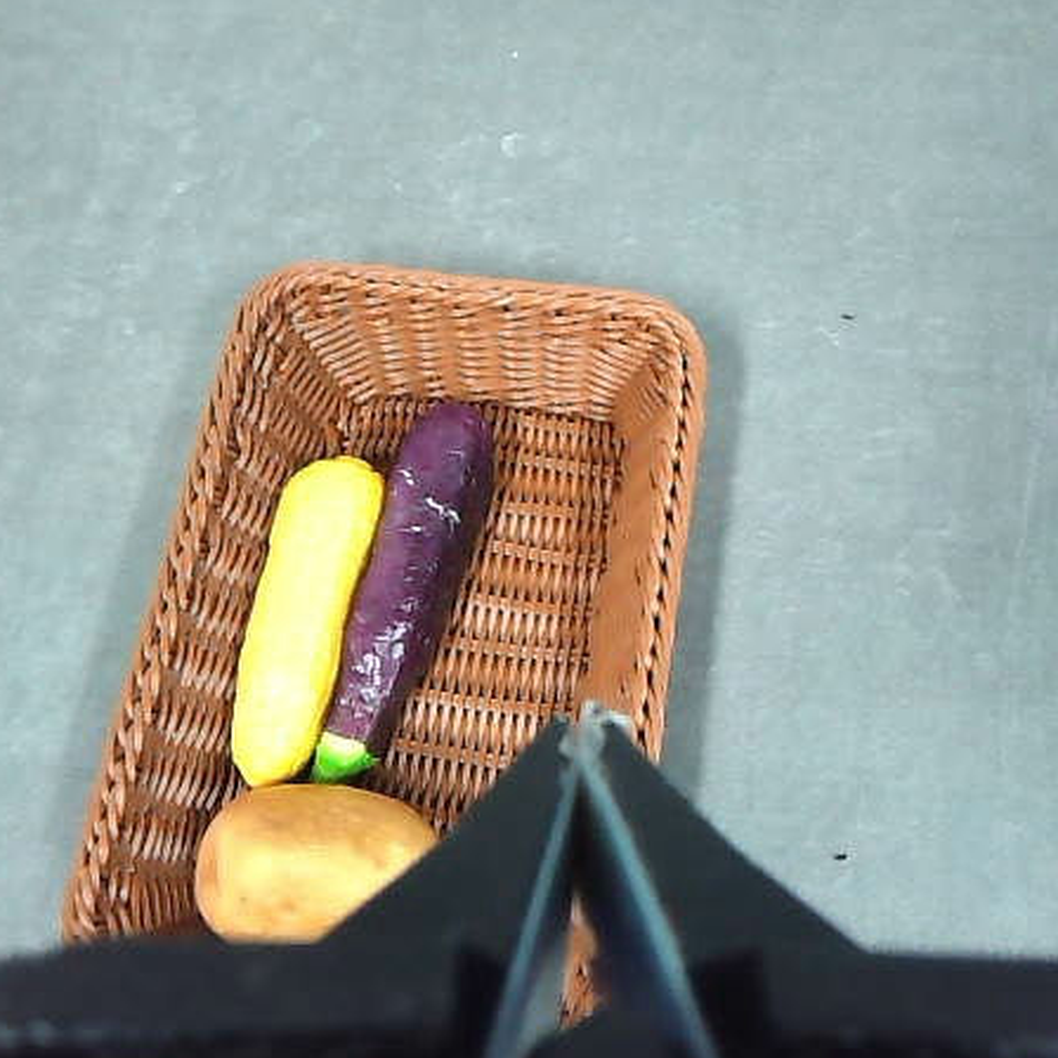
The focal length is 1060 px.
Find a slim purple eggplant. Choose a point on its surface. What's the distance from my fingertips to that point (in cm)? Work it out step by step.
Where the fingertips would meet: at (601, 790), depth ≈ 12.3 cm
Slim purple eggplant: at (405, 577), depth ≈ 41.2 cm
Forward = object depth − fingertip depth = 41.2 − 12.3 = 28.9 cm
Right of the fingertips ≈ -7.4 cm
Down from the fingertips ≈ -1.3 cm
Total distance = √(forward² + right² + down²) = √(28.9² + (-7.4)² + (-1.3)²) = 29.9 cm
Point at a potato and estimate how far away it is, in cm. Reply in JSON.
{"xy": [296, 858], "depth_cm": 35.9}
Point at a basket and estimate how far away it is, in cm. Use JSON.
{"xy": [634, 478], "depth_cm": 44.2}
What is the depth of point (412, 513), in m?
0.417
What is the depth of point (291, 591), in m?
0.407
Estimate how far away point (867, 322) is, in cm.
50.6
